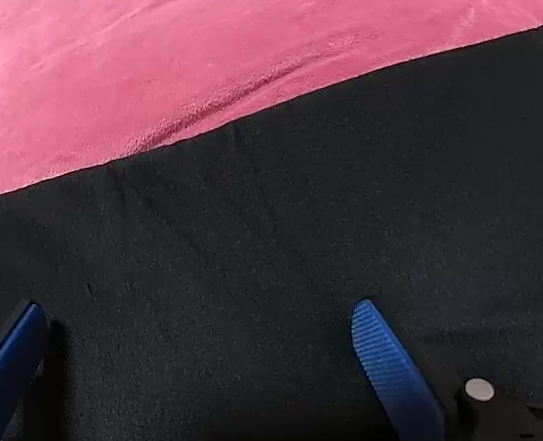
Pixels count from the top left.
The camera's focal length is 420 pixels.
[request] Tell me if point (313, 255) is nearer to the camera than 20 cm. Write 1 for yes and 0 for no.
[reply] 1
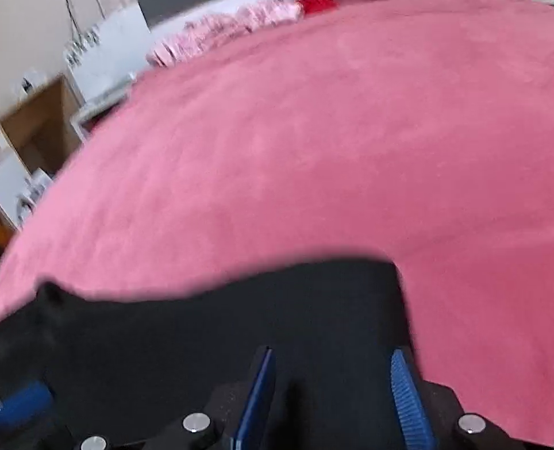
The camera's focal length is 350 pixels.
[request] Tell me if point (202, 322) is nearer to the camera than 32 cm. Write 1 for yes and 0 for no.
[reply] 1
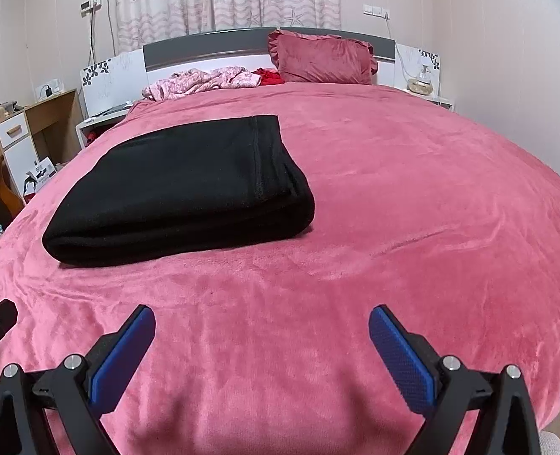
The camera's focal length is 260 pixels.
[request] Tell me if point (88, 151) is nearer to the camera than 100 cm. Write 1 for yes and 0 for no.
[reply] 1
